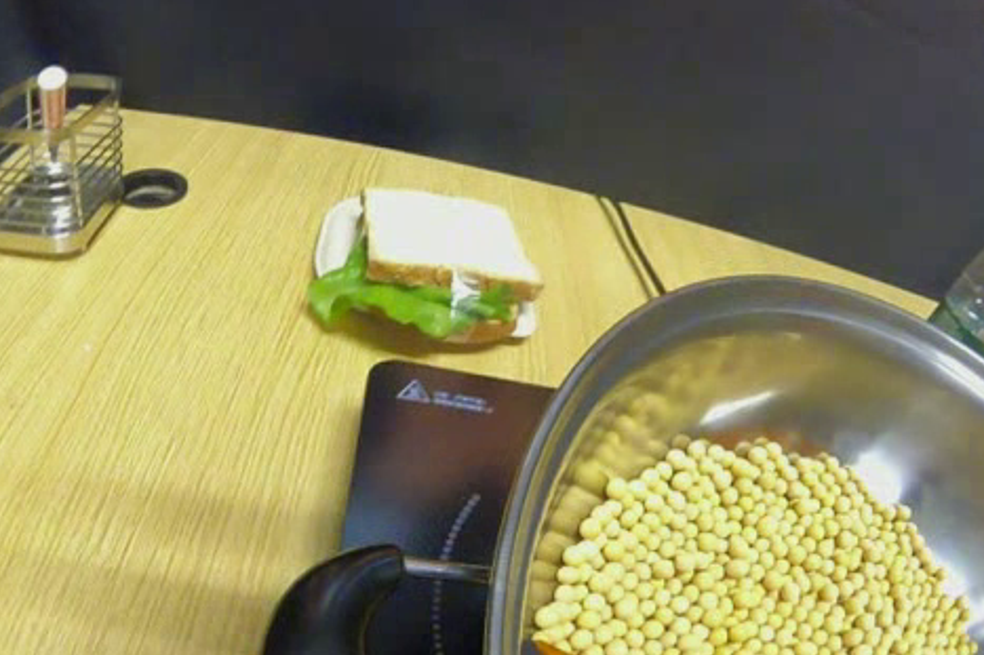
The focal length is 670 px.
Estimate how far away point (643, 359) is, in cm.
17.2
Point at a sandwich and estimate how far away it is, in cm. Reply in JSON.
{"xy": [420, 260], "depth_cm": 38.2}
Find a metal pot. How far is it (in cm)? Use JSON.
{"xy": [784, 361], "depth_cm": 19.9}
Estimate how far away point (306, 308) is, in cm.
39.8
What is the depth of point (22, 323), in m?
0.345
